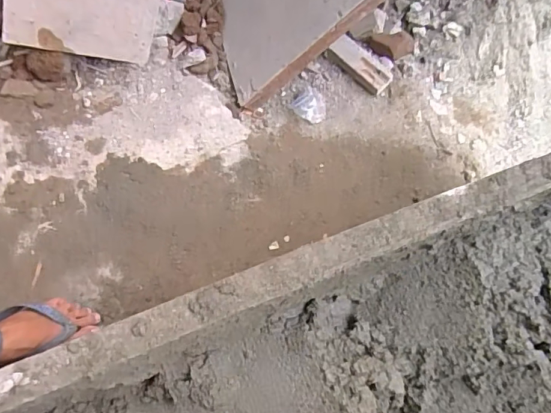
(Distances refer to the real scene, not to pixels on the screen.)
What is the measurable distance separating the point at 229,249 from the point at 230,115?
325mm

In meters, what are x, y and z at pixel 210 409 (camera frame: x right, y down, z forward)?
(-0.098, 0.305, 0.720)

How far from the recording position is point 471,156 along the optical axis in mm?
1186

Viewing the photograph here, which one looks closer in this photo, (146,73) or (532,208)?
(532,208)

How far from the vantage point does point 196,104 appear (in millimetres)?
1110

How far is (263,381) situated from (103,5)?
0.84 m

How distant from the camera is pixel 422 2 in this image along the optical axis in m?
1.25

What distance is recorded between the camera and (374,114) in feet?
3.81

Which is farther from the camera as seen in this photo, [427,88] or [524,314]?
[427,88]

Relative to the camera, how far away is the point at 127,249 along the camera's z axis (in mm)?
943

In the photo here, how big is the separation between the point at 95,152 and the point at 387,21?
0.80 meters

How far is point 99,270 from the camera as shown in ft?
3.02

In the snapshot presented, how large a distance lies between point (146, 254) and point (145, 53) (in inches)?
19.31

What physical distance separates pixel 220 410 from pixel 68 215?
49.4 centimetres

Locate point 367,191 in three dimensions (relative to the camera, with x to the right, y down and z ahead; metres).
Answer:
(0.209, -0.034, 1.106)

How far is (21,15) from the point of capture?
37.94 inches

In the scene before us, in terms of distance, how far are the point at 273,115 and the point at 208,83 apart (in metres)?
0.17

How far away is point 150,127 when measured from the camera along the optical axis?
1.06 m

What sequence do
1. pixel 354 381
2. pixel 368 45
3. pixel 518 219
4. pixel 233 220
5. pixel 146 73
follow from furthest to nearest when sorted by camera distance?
pixel 368 45, pixel 146 73, pixel 233 220, pixel 518 219, pixel 354 381

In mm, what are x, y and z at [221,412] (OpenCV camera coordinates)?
(-81, 309, 717)

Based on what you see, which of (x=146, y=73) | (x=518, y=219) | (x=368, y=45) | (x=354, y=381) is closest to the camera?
(x=354, y=381)

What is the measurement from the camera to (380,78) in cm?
117.9

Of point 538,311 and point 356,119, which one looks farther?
point 356,119
